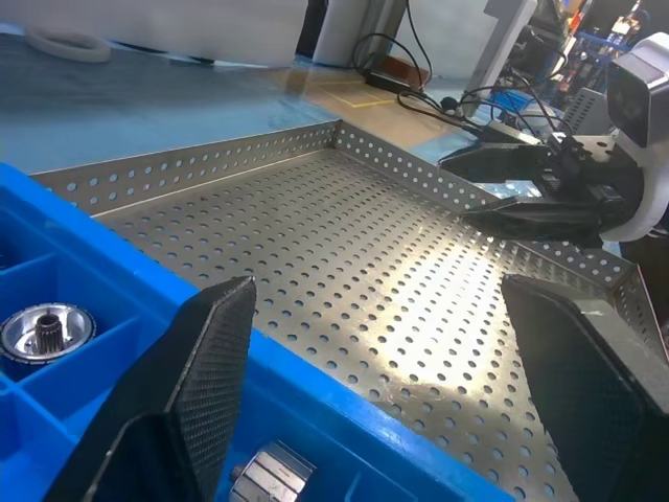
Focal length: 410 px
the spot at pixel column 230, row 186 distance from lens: 36.8 centimeters
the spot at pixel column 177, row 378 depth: 6.3 centimeters
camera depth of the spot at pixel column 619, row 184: 24.3 centimeters
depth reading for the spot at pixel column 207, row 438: 7.0 centimeters
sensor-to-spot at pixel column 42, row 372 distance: 13.9 centimeters
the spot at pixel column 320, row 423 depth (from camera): 14.8 centimeters
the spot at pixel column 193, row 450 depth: 6.4 centimeters
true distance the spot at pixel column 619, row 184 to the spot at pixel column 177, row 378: 27.3 centimeters
